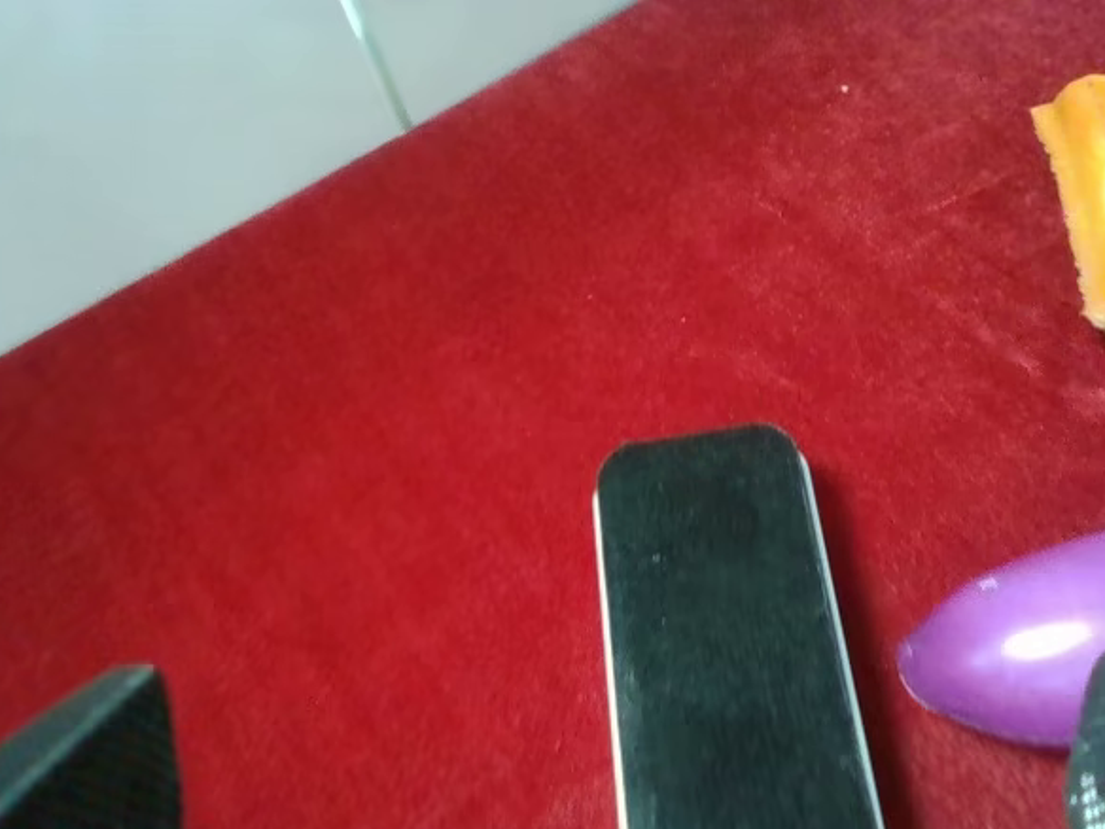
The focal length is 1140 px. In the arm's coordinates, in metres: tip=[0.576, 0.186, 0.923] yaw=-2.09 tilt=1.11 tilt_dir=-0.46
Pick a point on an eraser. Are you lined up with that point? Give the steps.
Eraser: at (736, 670)
Going straight down, the gripper lands: below the picture
Offset right in the picture: about 0.017 m
Offset up in the picture: about 0.094 m
Picture right, in the arm's axes = (cos(yaw), sin(yaw)) = (cos(-2.09), sin(-2.09)) = (-0.496, -0.868)
Picture up, in the arm's axes = (-sin(yaw), cos(yaw)) = (0.868, -0.496)
Move = offset right * picture right + offset up * picture up = 0.017 * (-0.496, -0.868) + 0.094 * (0.868, -0.496) = (0.073, -0.061) m
Goal = tip + move = (0.576, 0.186) + (0.073, -0.061) = (0.649, 0.125) m
Distance to move = sqrt(0.073^2 + (-0.061)^2) = 0.095 m
Lined up (within 0.02 m)? 0.095 >= 0.02, so no
